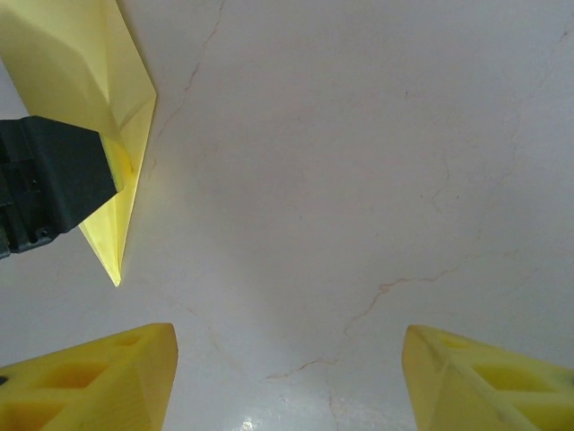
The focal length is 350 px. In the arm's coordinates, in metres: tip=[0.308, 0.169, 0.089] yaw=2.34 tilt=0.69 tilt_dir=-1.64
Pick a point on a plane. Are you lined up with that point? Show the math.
Plane: at (108, 72)
Where the gripper would land if lowered straight down: (371, 292)
Error right in the image ≈ -0.193 m
Error up in the image ≈ 0.142 m
Image right, in the arm's axes = (cos(yaw), sin(yaw)) = (cos(2.34), sin(2.34)) = (-0.696, 0.718)
Image up, in the arm's axes = (-sin(yaw), cos(yaw)) = (-0.718, -0.696)
Move = error right × image right + error up × image up = -0.193 × (-0.696, 0.718) + 0.142 × (-0.718, -0.696) = (0.032, -0.237) m
Goal = tip + move = (0.308, 0.169) + (0.032, -0.237) = (0.340, -0.068) m
Length of the move = √(0.032² + (-0.237)²) = 0.239 m
Lined up (within 0.02 m)? 0.239 ≥ 0.02, so no
